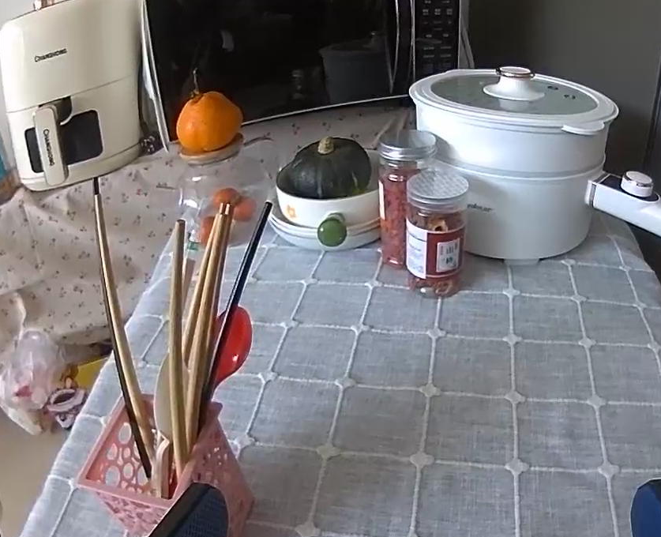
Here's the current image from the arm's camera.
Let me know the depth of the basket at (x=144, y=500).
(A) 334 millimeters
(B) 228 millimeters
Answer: B
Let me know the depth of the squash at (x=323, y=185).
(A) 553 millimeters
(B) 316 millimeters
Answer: A
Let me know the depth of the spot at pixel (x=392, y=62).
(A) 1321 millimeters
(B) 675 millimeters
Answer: B
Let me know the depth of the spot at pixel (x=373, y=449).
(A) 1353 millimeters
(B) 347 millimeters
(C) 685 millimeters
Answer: B
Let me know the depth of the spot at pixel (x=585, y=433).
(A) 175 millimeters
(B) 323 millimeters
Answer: B
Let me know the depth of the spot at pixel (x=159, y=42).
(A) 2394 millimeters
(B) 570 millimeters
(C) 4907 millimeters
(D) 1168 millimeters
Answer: B
